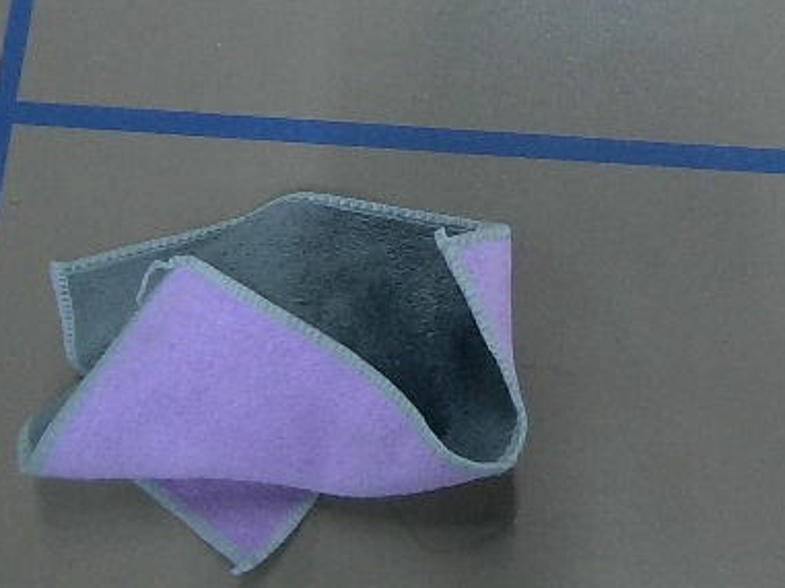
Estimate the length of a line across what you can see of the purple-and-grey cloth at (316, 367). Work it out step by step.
Actual span ≈ 18.7 cm
Edge pixels: (20, 455), (510, 311)
Span in pixels = sqrt((510 - 20)^2 + (455 - 311)^2) = 511 px
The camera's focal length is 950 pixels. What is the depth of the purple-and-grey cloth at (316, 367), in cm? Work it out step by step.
Distance from the camera = focal length * actual span / span in pixels = 950 * 18.7 / 511 = 34.8 cm
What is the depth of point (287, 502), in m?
0.368
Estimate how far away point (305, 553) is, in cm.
36.9
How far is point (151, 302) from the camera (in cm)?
34.9
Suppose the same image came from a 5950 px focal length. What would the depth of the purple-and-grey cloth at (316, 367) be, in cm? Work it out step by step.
Distance from the camera = focal length * actual span / span in pixels = 5950 * 18.7 / 511 = 217.7 cm
